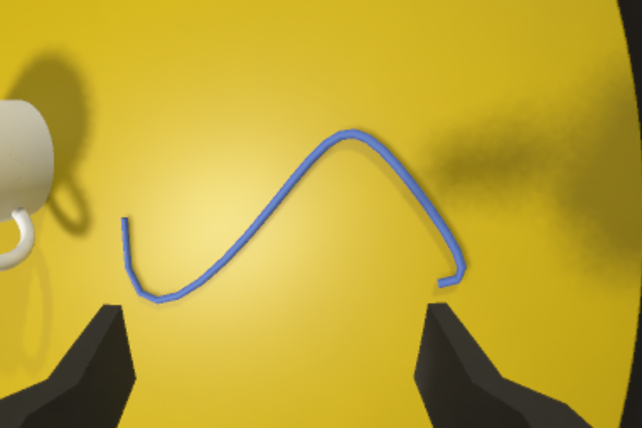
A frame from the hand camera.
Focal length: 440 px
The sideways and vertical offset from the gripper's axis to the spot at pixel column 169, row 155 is 6cm left and 2cm up.
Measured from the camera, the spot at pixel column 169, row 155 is 24cm away.
